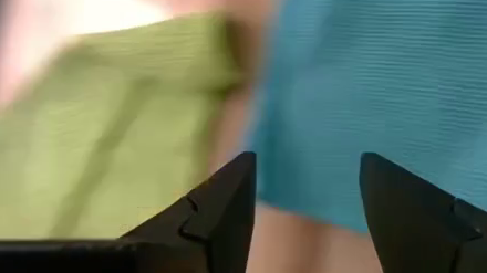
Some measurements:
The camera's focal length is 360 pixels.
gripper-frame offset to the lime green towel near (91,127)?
left by 15.1 cm; down by 4.8 cm; forward by 14.6 cm
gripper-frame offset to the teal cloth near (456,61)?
right by 6.1 cm; up by 2.4 cm; forward by 4.8 cm
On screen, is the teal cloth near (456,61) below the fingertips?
no
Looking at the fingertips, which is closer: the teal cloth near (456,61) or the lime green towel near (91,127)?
teal cloth
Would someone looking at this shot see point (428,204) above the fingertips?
no
